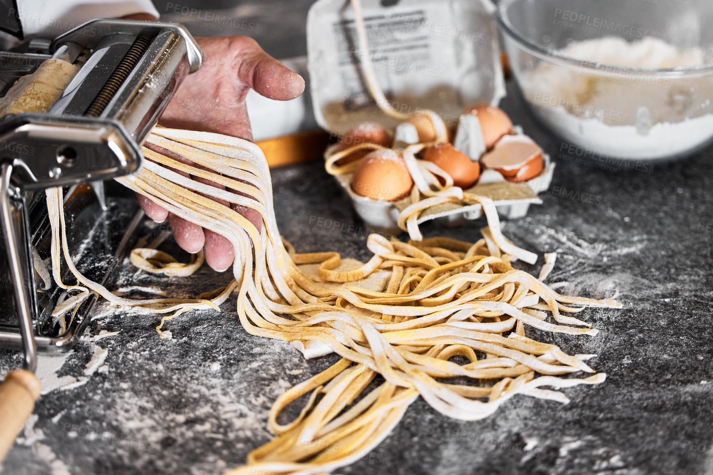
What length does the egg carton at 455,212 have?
Around 5.8 inches long.
